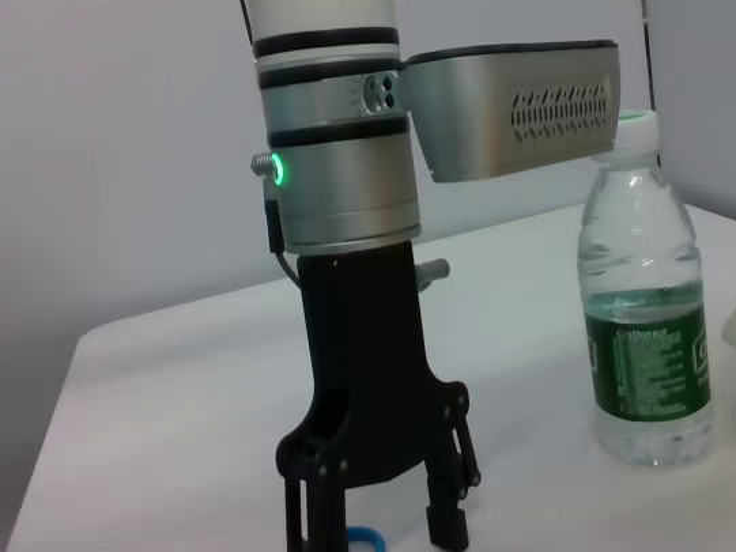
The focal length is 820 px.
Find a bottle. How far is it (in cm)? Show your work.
Location: (640, 260)
Edges: (625, 112), (657, 465)
Span in the image = √((657 − 625)² + (465 − 112)²) = 354 px
Actual span ≈ 17.7 cm
Distance from the camera = focal length × actual span / span in the image = 820 × 17.7 / 354 = 41.0 cm
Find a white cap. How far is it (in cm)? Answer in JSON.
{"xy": [640, 124], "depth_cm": 37.9}
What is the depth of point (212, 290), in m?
0.83
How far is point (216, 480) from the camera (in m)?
0.48
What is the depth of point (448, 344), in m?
0.60
